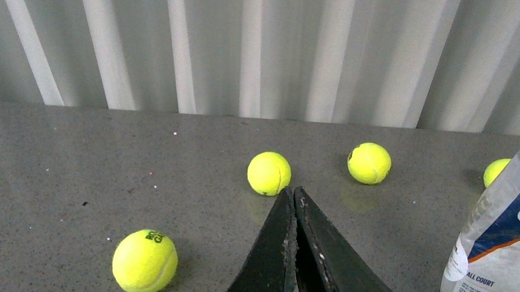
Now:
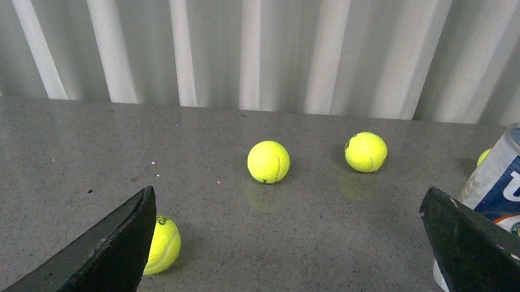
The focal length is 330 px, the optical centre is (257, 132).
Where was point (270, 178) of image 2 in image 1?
[271, 190]
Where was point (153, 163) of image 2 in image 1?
[150, 173]
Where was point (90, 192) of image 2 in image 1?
[84, 204]
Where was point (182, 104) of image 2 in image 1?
[181, 111]
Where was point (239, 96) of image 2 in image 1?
[239, 103]
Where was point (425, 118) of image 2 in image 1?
[429, 126]
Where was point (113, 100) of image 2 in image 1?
[110, 107]
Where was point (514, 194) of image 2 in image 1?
out of view
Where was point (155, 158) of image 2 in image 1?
[153, 168]
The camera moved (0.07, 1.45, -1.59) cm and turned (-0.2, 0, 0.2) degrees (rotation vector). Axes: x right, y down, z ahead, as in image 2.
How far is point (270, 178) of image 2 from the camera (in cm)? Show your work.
In image 1: (271, 190)
Lens distortion: small
Corrected for the turn = (271, 190) rotated by (0.2, 0, -0.2) degrees = (271, 189)
Shift in y = 189 − 178 = 11 px
Pixels from centre = 189 − 132 = 57 px
Depth = (focal length × move down − pixels from centre × move ahead) / shift = (330 × 1.45 − 57 × (-1.59)) / 11 = (478.5 − (-90.63)) / 11 = 569.13 / 11 = 51.7 cm
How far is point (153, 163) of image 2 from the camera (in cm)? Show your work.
In image 1: (150, 173)
Lens distortion: small
Corrected for the turn = (150, 173) rotated by (0.2, 0, -0.2) degrees = (150, 172)
Shift in y = 172 − 163 = 9 px, too small to triangulate
Estimated depth ≈ 57.0 cm
